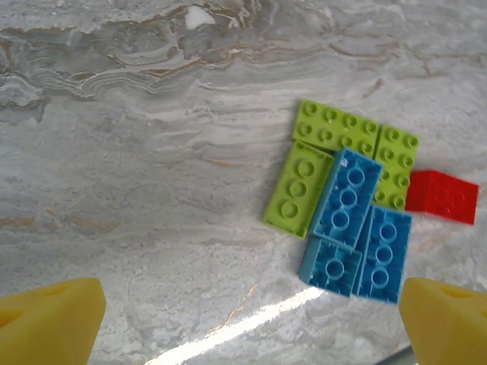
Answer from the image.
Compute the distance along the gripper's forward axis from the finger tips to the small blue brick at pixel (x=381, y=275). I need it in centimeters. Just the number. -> 9.1
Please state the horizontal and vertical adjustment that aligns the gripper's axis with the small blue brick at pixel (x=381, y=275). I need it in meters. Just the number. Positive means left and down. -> [-0.091, 0.075]
